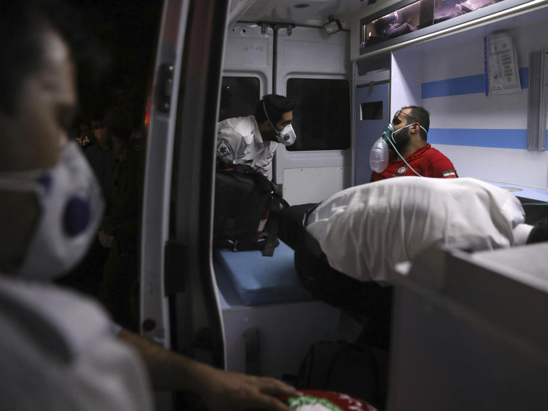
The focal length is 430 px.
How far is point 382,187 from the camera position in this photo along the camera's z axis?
5.14 ft

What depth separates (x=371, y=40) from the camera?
451 centimetres

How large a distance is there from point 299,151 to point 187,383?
4.10m

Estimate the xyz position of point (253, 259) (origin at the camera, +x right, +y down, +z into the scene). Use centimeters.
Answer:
(-11, 30, 237)

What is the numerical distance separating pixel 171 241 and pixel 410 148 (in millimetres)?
2776

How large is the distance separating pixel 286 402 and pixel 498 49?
135 inches

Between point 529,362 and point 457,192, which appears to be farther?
point 457,192

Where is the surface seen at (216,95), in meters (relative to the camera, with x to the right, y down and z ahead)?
(-0.17, -0.32, 1.27)

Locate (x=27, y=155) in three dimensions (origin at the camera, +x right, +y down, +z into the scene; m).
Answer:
(-0.29, -0.06, 0.50)

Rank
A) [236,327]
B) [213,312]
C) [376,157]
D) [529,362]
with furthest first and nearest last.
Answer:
[376,157]
[236,327]
[213,312]
[529,362]

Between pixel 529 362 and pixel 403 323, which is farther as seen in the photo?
pixel 403 323

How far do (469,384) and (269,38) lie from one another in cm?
448

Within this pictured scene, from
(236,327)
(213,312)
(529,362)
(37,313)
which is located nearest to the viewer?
(37,313)

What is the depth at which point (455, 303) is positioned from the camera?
29.3 inches

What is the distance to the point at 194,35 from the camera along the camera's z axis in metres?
1.25

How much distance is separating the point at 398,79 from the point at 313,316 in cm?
316

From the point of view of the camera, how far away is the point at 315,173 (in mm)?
5095

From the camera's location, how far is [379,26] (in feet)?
14.3

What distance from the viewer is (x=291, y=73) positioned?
4.82 metres

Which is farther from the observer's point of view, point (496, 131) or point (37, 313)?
point (496, 131)

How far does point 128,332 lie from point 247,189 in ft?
4.81

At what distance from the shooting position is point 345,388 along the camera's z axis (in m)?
1.64

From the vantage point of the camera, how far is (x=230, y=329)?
199 centimetres
